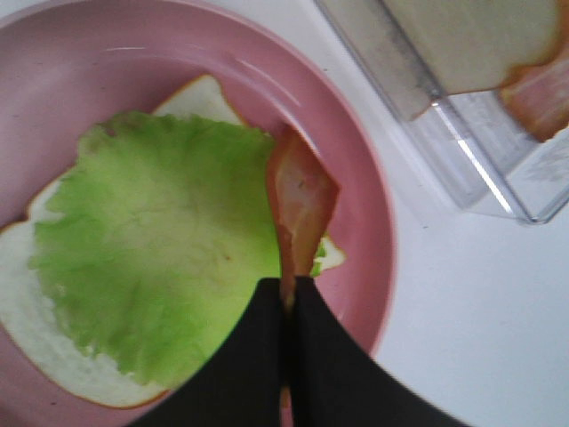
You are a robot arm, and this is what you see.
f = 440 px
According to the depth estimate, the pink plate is 19 cm from the camera.
